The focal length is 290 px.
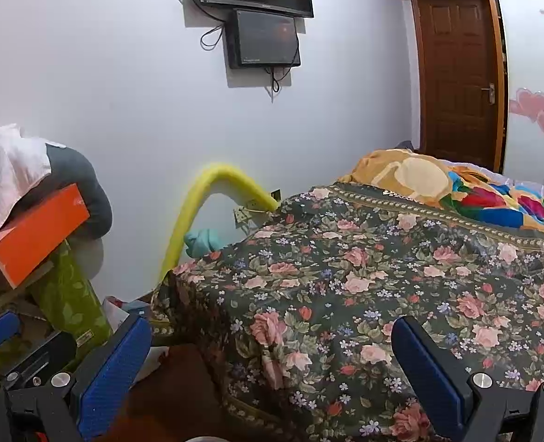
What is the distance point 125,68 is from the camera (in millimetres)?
874

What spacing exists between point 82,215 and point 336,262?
1.879 ft

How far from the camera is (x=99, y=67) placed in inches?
31.61

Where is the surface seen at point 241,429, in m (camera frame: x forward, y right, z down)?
(0.413, -0.055, 0.371)

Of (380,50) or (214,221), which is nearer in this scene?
(214,221)

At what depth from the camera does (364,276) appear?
551mm

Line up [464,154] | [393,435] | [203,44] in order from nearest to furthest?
[393,435]
[203,44]
[464,154]

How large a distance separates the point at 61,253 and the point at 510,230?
3.447 feet

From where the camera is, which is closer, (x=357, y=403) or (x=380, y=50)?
(x=357, y=403)

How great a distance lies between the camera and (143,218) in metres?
1.094

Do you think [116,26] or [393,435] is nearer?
[393,435]

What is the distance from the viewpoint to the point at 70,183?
2.029ft

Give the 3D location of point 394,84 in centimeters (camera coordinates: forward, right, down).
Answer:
(225.4, 111.8, -126.1)

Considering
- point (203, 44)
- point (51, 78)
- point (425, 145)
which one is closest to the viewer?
point (51, 78)

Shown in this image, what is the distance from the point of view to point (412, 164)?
33.23 inches

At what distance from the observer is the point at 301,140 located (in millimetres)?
1618

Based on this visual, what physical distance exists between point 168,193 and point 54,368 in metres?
1.112

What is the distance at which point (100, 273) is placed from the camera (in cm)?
99.8

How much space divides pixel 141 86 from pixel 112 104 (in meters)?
0.134

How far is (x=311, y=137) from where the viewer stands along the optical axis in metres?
1.665

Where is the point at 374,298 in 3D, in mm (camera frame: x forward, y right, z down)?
(486, 188, 140)

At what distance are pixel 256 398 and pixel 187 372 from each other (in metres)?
0.595

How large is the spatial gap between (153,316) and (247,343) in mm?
292
